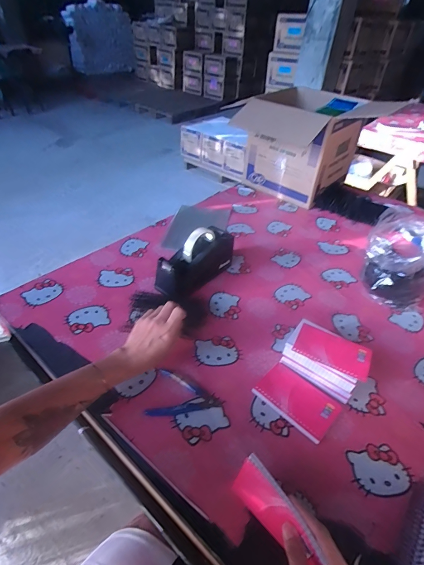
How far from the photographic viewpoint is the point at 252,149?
1.168m

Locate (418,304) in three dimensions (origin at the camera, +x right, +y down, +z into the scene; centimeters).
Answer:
(49.6, 5.2, 78.6)

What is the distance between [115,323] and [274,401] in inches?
13.77

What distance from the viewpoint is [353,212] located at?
3.655 ft

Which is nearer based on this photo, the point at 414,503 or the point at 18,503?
the point at 414,503

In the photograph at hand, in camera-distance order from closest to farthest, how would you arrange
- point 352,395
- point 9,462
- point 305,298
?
point 9,462 < point 352,395 < point 305,298

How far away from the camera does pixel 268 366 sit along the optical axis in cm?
62.0

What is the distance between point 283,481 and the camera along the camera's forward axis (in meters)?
0.474

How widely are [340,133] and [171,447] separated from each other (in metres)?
1.015

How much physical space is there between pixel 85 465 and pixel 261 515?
42.96 inches

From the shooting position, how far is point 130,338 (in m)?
0.570

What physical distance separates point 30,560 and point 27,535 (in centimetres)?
7.3

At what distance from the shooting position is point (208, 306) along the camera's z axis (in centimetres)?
73.0

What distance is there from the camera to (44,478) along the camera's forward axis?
48.24 inches

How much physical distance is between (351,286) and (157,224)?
1.884ft

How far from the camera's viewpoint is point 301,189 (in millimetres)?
1121

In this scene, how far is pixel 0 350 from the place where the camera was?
159.4 cm

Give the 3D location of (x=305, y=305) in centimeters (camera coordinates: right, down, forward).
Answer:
(21.7, 5.3, 76.4)

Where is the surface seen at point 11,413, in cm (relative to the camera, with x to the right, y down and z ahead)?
(-24.7, 16.2, 40.5)

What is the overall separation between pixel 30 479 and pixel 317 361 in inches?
48.09

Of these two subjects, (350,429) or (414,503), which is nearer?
(414,503)

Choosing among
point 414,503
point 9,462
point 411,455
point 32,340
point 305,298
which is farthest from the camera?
point 305,298
